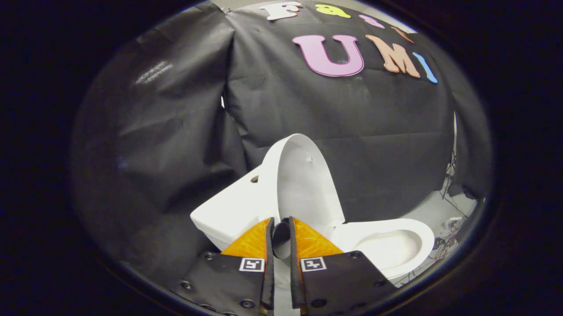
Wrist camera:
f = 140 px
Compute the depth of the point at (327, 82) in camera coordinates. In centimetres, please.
I'd say 48 cm.
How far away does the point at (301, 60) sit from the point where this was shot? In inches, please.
Around 18 in.
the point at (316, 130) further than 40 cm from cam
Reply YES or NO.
YES
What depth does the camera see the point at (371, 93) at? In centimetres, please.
Somewhere near 46 cm.
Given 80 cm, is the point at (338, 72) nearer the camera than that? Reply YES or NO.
YES
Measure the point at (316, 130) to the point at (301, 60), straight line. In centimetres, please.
approx 37 cm
